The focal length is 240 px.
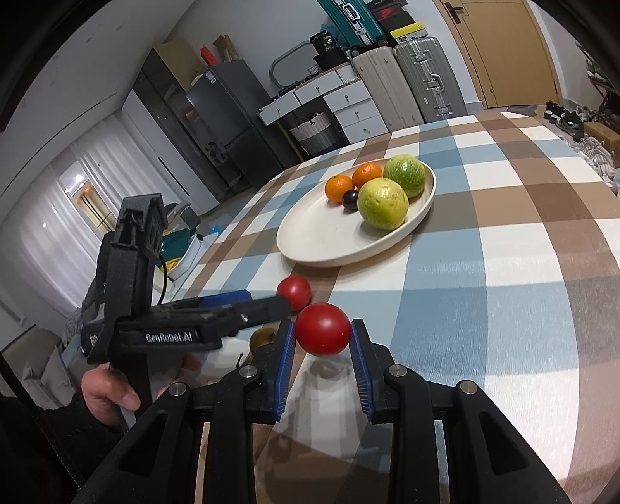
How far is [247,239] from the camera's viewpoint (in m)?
0.421

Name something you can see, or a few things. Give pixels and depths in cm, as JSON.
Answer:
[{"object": "red tomato", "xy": [322, 328], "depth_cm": 11.6}]

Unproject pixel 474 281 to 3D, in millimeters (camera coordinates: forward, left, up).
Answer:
(146, -111, -9)

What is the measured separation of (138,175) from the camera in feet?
8.767

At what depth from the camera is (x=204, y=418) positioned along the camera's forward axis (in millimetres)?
63

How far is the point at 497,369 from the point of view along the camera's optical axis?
0.099m

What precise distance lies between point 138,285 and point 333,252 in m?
0.185

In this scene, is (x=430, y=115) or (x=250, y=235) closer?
(x=250, y=235)

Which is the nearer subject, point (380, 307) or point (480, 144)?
point (380, 307)

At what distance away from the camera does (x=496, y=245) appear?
153 mm

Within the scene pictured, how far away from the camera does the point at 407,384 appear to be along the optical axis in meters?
0.070

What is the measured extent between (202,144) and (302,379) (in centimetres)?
329.6

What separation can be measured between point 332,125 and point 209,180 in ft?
6.483

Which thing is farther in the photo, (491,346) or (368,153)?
(368,153)

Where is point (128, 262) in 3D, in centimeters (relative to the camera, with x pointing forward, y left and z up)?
(12.9, 13.8, 0.4)

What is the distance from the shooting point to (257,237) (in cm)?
40.0

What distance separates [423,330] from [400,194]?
0.390 feet

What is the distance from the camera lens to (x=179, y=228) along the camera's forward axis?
132.4 cm
